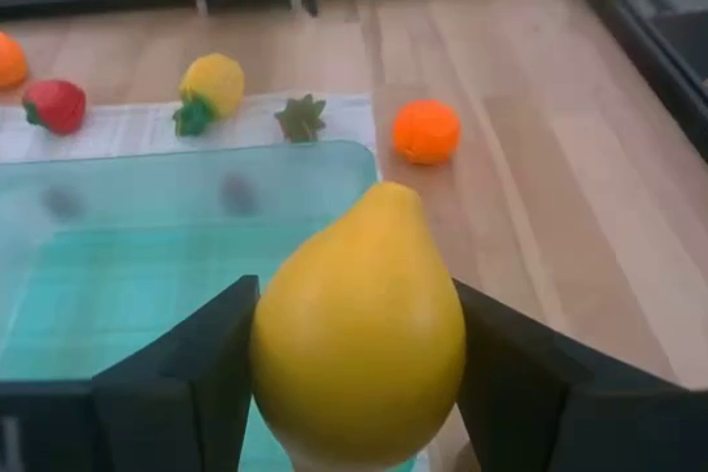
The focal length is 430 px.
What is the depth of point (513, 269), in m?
0.284
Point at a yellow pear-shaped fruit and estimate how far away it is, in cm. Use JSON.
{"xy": [357, 344], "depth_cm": 7.2}
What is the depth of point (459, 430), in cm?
23.1
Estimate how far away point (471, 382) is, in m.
0.083
